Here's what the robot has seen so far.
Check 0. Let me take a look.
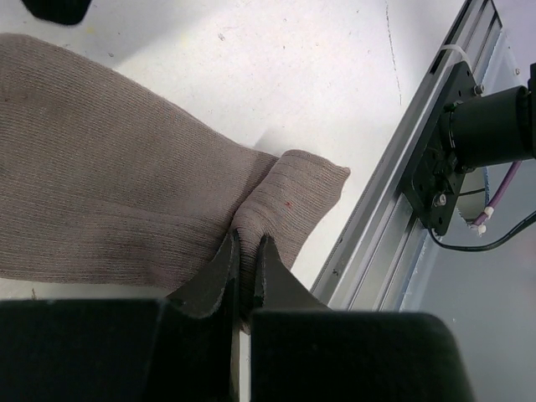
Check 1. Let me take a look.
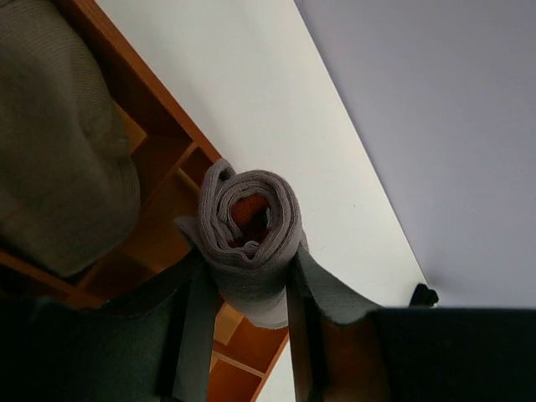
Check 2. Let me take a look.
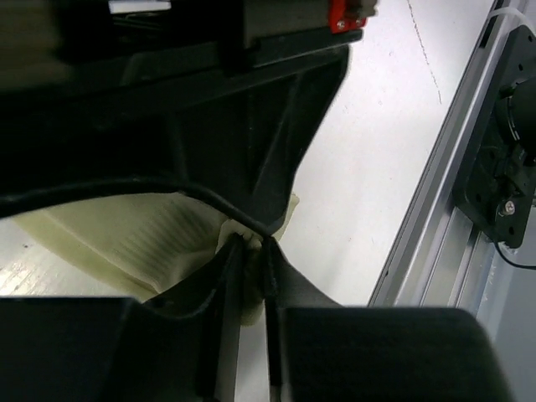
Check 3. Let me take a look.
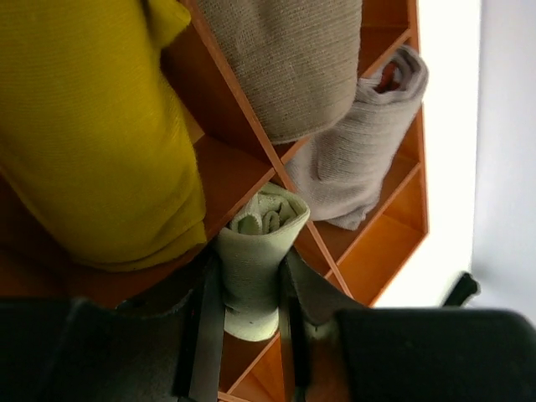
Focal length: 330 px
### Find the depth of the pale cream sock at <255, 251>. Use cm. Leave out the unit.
11.0

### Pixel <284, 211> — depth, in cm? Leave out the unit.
12.5

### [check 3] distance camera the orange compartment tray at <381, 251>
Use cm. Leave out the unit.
25.4

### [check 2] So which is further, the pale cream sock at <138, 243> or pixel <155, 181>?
pale cream sock at <138, 243>

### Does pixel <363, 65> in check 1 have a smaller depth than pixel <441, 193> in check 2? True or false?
false

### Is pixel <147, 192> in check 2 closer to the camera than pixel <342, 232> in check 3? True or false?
true

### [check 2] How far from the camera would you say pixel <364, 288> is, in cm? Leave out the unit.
18.6

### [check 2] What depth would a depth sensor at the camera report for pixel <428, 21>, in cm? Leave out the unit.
25.2

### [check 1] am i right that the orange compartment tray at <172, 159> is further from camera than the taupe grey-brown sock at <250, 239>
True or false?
true

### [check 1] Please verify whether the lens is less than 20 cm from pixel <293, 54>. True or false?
false

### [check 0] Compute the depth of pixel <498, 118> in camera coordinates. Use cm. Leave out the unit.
26.6

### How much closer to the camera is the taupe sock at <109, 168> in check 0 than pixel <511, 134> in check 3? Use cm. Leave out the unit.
22.0

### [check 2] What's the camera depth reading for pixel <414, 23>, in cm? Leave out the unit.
24.3

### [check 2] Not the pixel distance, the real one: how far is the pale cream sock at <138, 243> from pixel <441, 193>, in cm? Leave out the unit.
19.7

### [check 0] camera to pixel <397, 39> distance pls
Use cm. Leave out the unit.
29.2

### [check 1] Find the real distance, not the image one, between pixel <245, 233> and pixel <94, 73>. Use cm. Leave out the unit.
8.7

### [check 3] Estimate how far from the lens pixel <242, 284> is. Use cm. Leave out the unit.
12.0

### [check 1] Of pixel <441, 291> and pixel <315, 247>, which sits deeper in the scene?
pixel <441, 291>

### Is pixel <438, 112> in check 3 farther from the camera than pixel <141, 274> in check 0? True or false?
true

